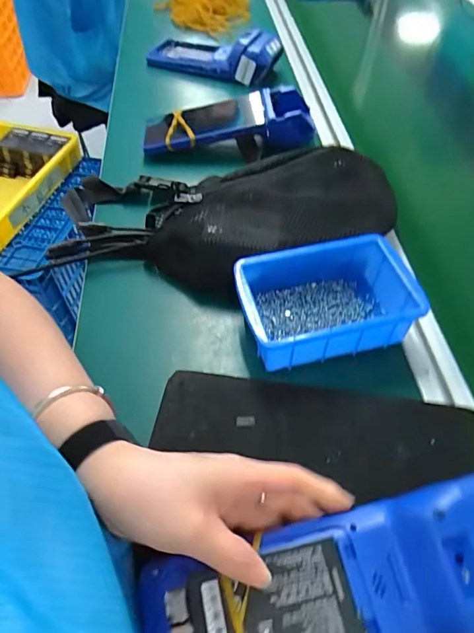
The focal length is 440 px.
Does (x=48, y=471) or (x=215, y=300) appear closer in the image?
(x=48, y=471)

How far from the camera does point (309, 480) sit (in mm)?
275

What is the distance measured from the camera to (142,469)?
0.250 metres

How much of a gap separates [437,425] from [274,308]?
168 millimetres

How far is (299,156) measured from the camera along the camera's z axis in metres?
0.463

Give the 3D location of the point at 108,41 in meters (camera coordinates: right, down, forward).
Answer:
(-0.290, -0.620, 0.994)

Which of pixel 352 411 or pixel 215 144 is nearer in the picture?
pixel 352 411

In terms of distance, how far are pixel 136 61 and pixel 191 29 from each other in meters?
0.196

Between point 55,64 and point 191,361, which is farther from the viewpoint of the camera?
point 55,64

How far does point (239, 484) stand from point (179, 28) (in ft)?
2.712

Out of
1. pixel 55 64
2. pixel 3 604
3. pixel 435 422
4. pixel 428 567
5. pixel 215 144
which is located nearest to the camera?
pixel 3 604

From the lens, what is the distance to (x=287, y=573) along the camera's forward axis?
25.7cm

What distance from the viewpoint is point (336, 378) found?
0.373 m

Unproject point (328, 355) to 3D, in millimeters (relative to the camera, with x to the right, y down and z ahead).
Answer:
(80, 34, 386)

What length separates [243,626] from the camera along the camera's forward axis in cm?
24.4

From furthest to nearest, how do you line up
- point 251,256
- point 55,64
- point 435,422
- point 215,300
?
point 55,64, point 215,300, point 251,256, point 435,422

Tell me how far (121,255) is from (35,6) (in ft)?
2.774

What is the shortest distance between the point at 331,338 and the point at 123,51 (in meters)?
0.938

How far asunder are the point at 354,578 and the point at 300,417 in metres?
0.117

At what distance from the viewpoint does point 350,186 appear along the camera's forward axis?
454 millimetres

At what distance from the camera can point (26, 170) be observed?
1043 mm

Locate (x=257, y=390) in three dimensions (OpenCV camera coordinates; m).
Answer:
(0.017, 0.061, 0.363)

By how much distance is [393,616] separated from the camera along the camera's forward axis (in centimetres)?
24.5
